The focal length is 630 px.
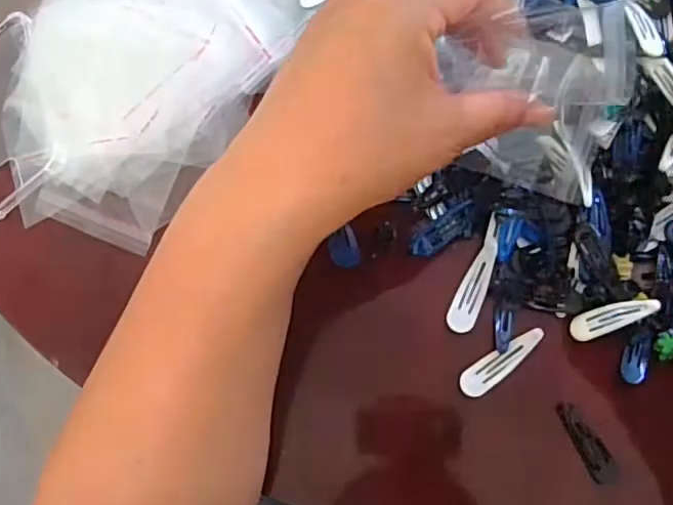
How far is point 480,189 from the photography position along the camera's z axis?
0.312 m

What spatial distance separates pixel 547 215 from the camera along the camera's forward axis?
0.304 metres

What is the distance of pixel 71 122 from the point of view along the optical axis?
330mm

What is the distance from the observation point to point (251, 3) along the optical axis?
0.344 m

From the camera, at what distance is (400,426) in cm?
29.2

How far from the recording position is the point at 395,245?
31.7cm

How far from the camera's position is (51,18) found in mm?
351
